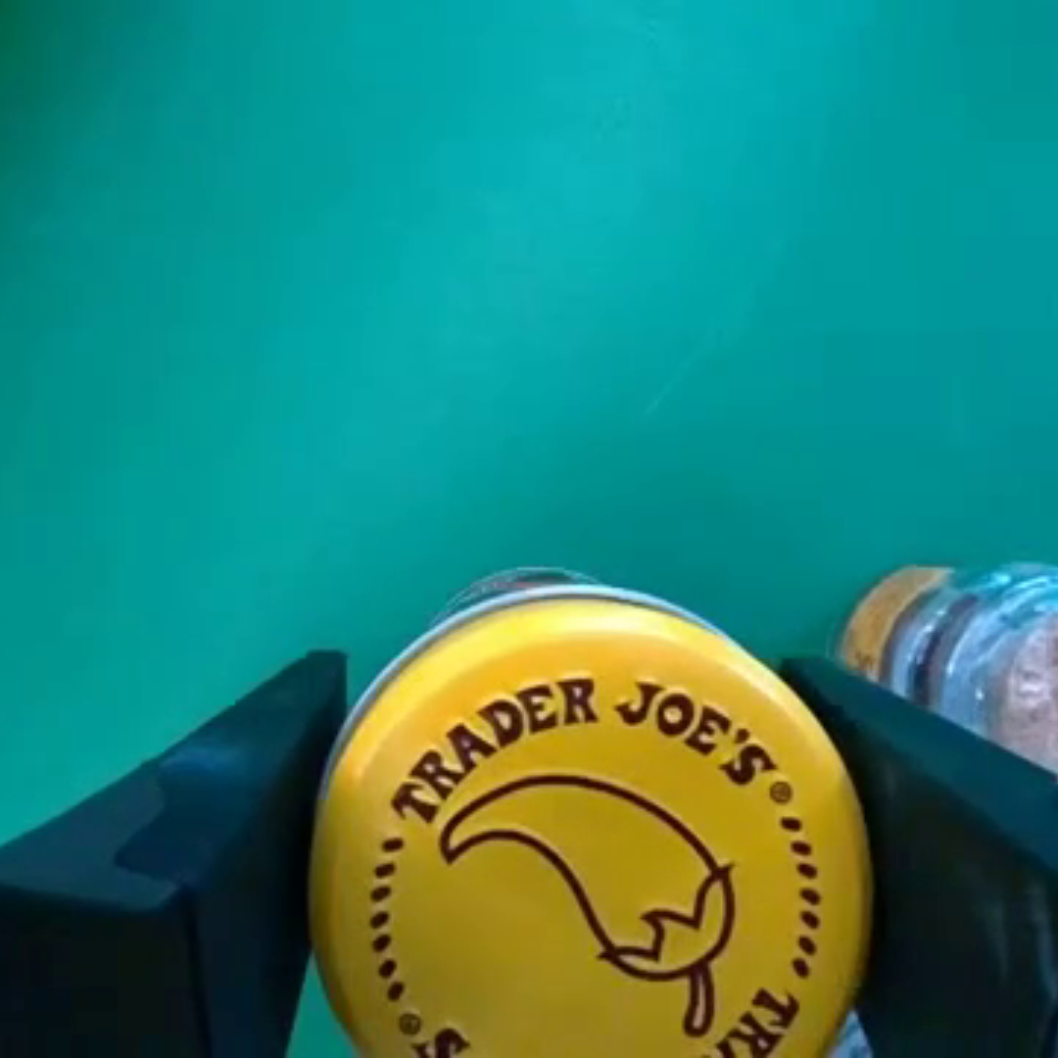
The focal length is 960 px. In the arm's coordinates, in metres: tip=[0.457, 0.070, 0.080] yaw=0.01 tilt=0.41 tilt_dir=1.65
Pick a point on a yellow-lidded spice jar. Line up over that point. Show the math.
Yellow-lidded spice jar: at (580, 880)
Going straight down, the gripper lands at: (543, 705)
Offset right in the image ≈ 0.002 m
Offset up in the image ≈ -0.012 m
Image right, in the arm's axes = (cos(yaw), sin(yaw)) = (cos(0.01), sin(0.01)) = (1.000, 0.010)
Image up, in the arm's axes = (-sin(yaw), cos(yaw)) = (-0.010, 1.000)
Move = offset right × image right + offset up × image up = 0.002 × (1.000, 0.010) + (-0.012) × (-0.010, 1.000) = (0.002, -0.012) m
Goal = tip + move = (0.457, 0.070) + (0.002, -0.012) = (0.459, 0.058) m
Distance to move = √(0.002² + (-0.012)²) = 0.012 m
Lined up before moving (within 0.02 m)? 0.012 < 0.02, so yes
